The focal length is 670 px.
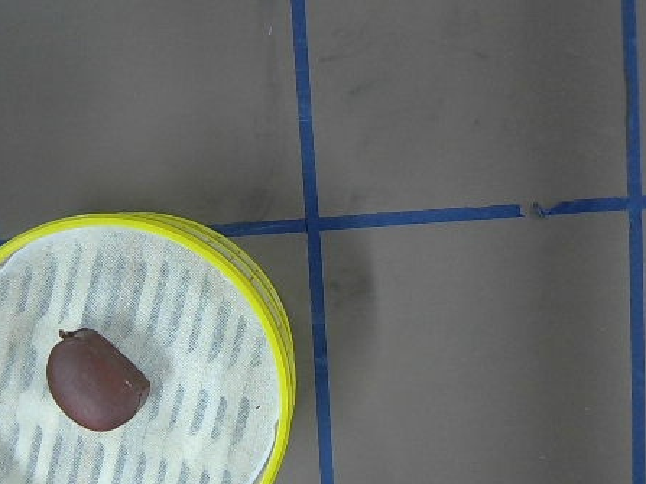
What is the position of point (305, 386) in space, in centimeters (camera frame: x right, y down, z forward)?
(-1.3, 11.1, 50.9)

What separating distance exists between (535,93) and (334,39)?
152 mm

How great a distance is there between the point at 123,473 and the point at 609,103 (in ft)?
1.404

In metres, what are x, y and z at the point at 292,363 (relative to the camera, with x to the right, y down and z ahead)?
(-0.021, 0.083, 0.456)

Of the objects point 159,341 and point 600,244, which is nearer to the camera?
point 159,341

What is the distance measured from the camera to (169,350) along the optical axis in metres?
0.416

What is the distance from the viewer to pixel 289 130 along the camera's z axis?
49.6cm

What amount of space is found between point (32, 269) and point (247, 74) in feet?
0.679

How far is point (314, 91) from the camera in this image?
1.625 ft

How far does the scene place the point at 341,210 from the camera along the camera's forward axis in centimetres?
50.1

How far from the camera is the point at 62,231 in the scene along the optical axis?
0.376 m

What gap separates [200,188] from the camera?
0.496m

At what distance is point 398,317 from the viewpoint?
0.508 meters

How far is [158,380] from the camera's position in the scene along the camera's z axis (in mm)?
417

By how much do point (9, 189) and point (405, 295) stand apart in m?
0.309

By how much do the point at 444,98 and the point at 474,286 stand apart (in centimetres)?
14.1

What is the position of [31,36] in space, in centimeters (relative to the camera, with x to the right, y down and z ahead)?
(-21.5, -15.2, 48.5)

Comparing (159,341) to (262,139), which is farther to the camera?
(262,139)

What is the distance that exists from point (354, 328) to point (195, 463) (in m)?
0.156

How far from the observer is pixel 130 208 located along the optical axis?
0.496 meters
